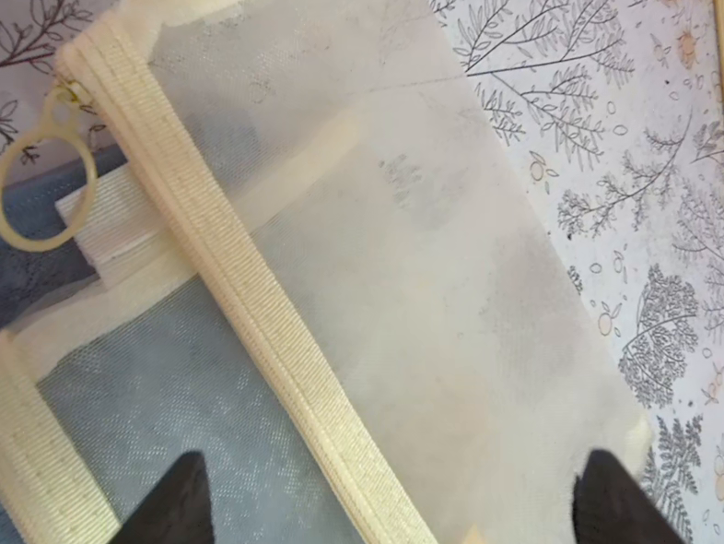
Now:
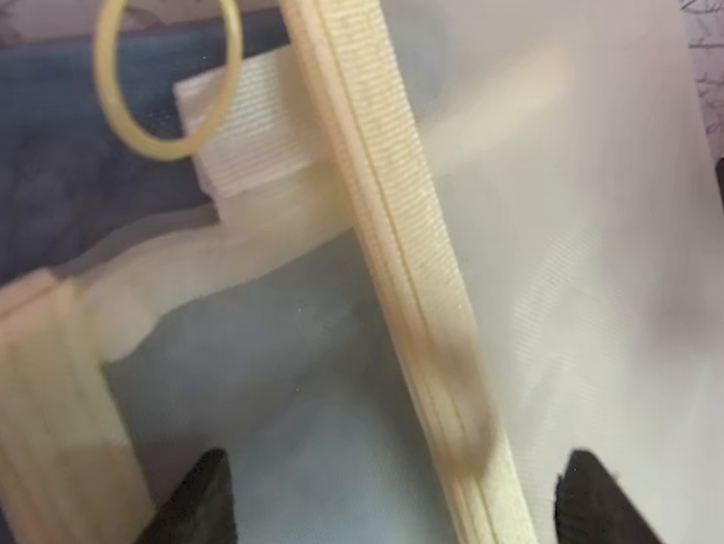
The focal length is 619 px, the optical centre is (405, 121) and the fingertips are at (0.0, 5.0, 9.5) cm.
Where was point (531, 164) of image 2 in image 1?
[341, 200]
